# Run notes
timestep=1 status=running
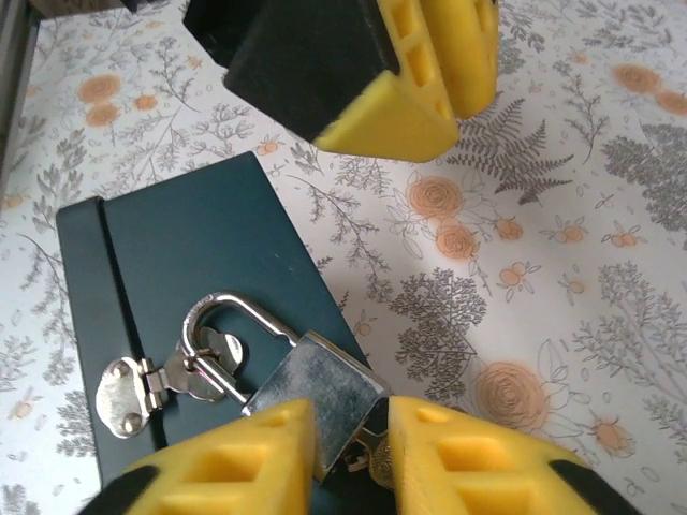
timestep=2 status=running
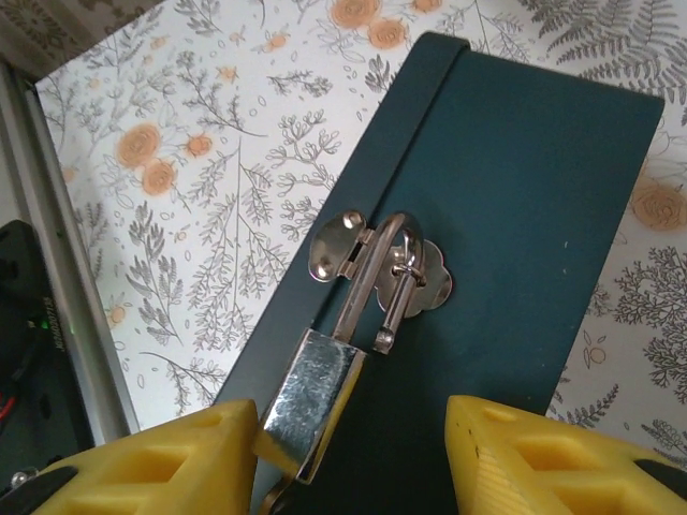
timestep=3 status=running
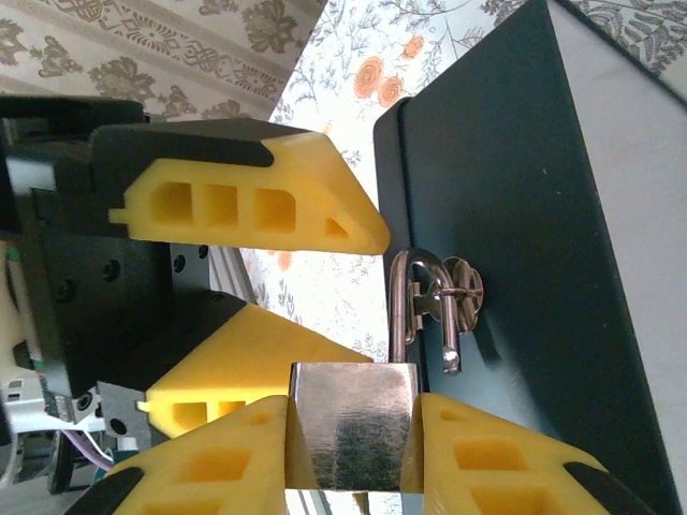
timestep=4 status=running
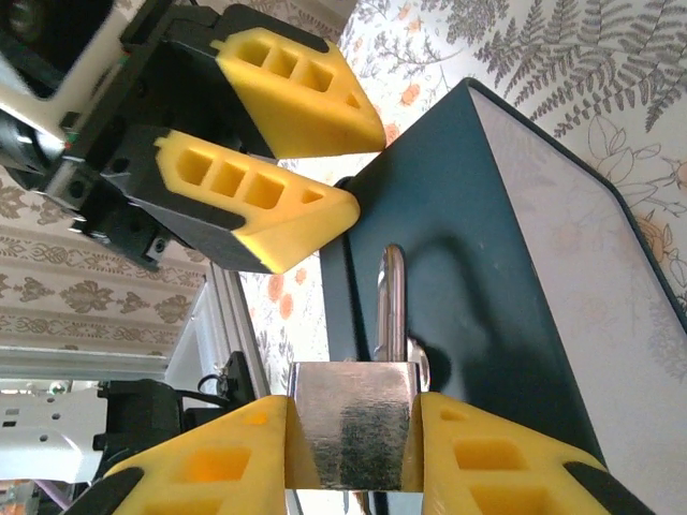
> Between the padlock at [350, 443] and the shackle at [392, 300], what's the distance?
I get 40mm.
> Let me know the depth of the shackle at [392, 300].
Roughly 113mm.
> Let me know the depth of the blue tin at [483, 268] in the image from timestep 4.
Close to 110mm.
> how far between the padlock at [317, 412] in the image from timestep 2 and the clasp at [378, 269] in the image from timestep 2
My estimate is 35mm.
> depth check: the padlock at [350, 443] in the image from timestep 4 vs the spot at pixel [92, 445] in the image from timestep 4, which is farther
The spot at pixel [92, 445] in the image from timestep 4 is further away.
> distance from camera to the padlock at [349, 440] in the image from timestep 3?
Depth: 84mm.
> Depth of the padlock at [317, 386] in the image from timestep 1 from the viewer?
Close to 106mm.
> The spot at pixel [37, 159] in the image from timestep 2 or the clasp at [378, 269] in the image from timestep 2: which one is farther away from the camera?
The spot at pixel [37, 159] in the image from timestep 2 is the more distant one.
